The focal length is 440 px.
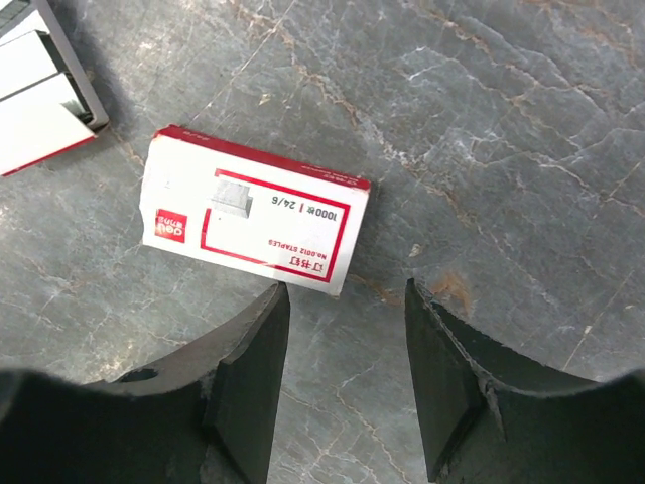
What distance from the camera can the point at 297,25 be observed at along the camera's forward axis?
0.135 m

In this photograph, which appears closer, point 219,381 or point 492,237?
point 219,381

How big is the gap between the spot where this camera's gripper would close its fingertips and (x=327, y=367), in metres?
0.040

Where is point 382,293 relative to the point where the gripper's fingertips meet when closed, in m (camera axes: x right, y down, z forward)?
(0.014, 0.002, 0.011)

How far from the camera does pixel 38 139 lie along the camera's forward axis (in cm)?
13.8

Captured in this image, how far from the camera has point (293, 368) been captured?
0.173 metres

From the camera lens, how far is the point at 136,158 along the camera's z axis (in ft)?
0.502

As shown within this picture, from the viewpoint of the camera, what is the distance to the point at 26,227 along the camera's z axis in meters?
0.165

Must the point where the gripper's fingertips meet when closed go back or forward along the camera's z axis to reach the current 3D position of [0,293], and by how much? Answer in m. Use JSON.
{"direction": "forward", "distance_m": 0.025}

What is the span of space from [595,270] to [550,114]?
5.9 centimetres

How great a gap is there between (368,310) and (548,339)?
7.0 centimetres

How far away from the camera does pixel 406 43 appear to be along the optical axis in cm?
13.4

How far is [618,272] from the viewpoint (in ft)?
0.490

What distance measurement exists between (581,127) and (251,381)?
0.127m

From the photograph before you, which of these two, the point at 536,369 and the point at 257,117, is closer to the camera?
the point at 536,369

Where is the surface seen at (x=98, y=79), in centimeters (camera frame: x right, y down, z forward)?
(-7.3, -5.3, 14.6)

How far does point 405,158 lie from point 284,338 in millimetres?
70

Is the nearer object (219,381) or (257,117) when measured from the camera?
(219,381)

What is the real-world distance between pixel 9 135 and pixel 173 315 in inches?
3.09

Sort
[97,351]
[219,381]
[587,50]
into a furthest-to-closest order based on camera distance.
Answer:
[97,351] > [587,50] > [219,381]

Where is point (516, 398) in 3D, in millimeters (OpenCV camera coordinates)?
(22, 18, 48)

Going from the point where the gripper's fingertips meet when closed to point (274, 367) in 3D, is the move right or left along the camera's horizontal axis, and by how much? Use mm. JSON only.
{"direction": "left", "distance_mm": 21}

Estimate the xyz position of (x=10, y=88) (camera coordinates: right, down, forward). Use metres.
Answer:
(-0.093, -0.046, 0.136)

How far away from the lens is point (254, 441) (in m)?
0.093

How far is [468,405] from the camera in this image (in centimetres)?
6.7

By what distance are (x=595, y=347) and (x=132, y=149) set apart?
18.3 cm

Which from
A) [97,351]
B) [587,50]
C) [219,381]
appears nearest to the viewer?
[219,381]
